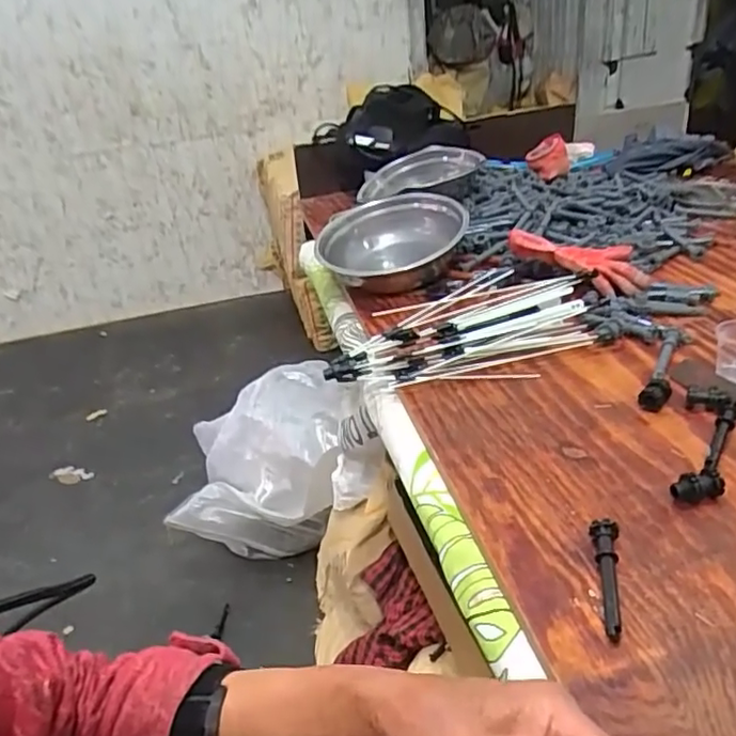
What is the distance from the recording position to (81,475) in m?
2.104

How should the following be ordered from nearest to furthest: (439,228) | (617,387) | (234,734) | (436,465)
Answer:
(234,734) < (436,465) < (617,387) < (439,228)

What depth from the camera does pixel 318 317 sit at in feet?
8.629

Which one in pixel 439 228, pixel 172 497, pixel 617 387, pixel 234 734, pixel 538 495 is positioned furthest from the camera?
pixel 172 497

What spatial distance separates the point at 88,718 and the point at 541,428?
0.438 metres

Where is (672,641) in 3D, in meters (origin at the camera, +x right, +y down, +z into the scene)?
(0.197, 0.177, 0.391)

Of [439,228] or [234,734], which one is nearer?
[234,734]

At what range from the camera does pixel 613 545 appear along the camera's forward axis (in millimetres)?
455

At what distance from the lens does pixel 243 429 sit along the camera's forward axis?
1.494 metres

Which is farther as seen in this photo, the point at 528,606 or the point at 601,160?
the point at 601,160

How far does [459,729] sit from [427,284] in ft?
2.417

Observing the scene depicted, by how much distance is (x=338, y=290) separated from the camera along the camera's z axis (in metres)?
1.058

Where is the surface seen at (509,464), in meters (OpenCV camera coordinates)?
(0.128, 0.088, 0.565)

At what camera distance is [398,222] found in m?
1.065

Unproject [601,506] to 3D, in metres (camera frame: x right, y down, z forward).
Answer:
(0.193, 0.115, 0.507)

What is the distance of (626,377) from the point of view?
2.205 ft

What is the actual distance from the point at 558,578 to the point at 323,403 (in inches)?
37.60

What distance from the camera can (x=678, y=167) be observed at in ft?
4.462

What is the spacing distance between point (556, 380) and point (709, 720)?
0.383 m

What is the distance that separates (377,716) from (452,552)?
0.225m

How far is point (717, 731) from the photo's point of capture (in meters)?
0.336

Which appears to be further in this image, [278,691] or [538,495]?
[538,495]

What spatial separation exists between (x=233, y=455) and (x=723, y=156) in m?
1.313
